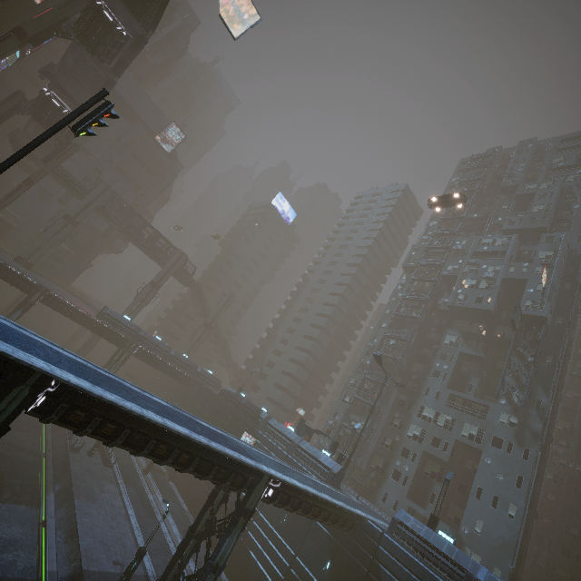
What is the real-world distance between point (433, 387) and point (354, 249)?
133ft

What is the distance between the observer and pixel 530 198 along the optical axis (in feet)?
173

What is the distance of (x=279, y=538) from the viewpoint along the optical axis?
27500 mm

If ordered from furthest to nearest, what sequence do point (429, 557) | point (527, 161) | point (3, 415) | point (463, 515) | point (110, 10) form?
point (527, 161) > point (463, 515) > point (110, 10) > point (429, 557) > point (3, 415)

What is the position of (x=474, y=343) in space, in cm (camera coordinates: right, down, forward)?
(2703, 781, 4272)

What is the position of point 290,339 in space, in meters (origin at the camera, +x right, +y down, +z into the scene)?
(-0.10, 11.27, 66.19)

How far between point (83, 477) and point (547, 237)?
6614cm

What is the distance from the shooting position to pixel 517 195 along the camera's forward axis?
5350 centimetres

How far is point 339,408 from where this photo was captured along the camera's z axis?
1906 inches

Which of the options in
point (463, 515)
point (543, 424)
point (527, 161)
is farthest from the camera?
point (527, 161)

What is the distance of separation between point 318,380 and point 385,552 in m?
42.8

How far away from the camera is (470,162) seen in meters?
65.9

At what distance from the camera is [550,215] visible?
154 feet

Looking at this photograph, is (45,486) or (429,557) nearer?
(429,557)

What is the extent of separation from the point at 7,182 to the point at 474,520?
87.2 m

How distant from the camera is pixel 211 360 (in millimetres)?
79500

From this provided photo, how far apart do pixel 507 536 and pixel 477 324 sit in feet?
83.9

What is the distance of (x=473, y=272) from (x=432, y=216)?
2303 cm

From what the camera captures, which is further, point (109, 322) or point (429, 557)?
point (109, 322)

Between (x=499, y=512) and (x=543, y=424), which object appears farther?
(x=543, y=424)

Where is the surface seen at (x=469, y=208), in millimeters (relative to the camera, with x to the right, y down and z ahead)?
(35295, -16173, 57188)

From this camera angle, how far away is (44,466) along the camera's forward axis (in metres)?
28.2

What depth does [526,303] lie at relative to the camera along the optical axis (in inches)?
1539
